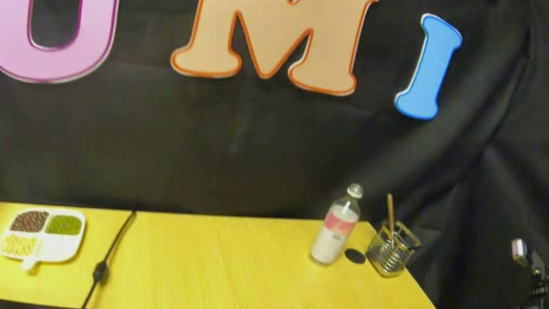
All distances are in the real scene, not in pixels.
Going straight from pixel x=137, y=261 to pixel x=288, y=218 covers 15 in.
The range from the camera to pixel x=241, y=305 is 16 in.
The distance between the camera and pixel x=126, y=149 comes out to 20 in.
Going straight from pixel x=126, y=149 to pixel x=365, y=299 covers 22 in.
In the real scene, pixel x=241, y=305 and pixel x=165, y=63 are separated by 18 in, point to point.
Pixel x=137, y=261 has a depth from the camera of 17 in.
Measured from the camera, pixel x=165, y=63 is 18 in away.
